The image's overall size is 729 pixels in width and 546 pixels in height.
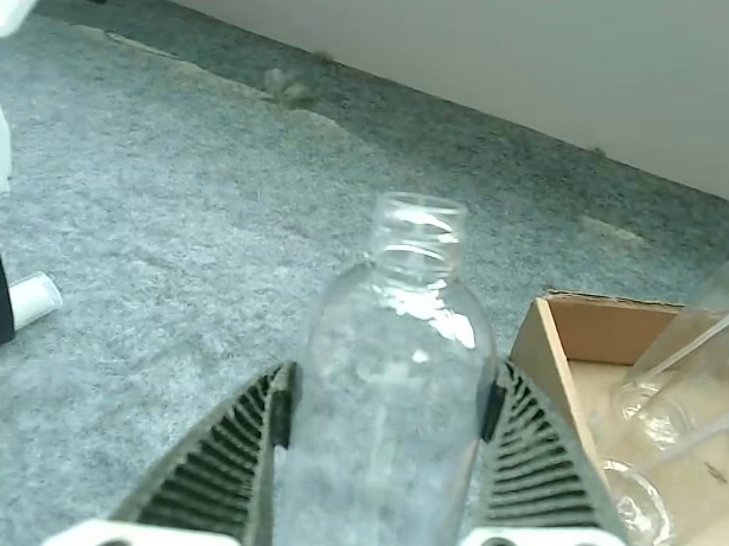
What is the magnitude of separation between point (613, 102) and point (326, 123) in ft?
0.706

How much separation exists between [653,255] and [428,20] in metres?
0.247

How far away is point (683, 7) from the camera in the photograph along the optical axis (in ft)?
1.124

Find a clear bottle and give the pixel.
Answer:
(391, 379)

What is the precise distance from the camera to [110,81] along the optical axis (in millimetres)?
393

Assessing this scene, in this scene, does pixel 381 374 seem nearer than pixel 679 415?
Yes

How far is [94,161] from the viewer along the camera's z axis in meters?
0.324

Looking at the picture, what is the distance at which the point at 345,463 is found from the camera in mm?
116

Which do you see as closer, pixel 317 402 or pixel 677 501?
pixel 317 402

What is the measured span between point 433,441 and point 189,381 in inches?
5.72

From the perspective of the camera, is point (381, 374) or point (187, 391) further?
point (187, 391)

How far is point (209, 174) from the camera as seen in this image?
1.088ft

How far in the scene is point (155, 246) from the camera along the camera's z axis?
11.05 inches

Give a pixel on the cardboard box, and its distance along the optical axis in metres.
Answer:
(556, 344), 0.215 metres

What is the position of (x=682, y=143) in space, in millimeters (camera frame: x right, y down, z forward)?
(236, -96, 391)

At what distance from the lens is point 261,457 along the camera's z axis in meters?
0.096

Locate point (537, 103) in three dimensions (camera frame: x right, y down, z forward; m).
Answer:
(0.138, -0.135, 0.422)

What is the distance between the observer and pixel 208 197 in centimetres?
31.6

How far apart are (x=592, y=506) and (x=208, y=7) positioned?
0.538 meters
